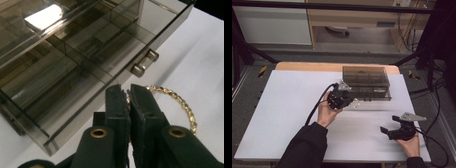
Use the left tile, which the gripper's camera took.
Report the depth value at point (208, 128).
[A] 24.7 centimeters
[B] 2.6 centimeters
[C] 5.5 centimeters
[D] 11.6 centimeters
A
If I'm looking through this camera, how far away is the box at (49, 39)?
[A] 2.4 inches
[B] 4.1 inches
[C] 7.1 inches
C
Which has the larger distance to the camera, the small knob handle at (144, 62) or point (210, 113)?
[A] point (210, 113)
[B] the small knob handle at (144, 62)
A
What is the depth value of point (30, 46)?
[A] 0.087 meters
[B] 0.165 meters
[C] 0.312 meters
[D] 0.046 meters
B
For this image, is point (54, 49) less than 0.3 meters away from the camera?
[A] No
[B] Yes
B
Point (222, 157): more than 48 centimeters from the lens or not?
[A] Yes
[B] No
B
